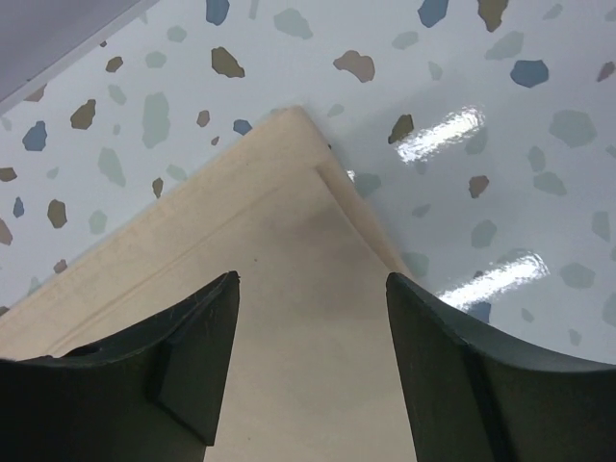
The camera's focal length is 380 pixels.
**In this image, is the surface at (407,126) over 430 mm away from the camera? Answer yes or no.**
no

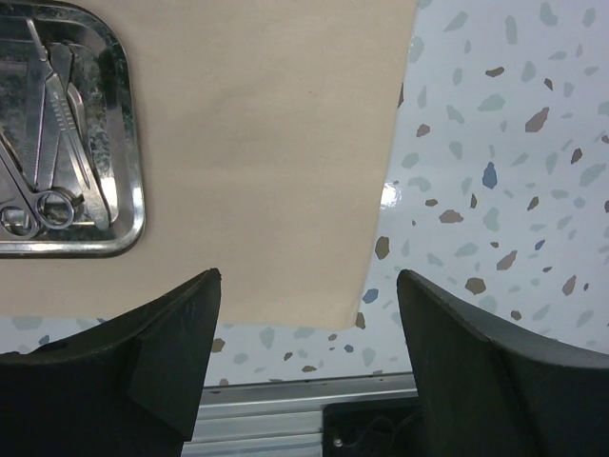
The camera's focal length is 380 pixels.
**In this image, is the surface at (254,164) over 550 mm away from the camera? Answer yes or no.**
no

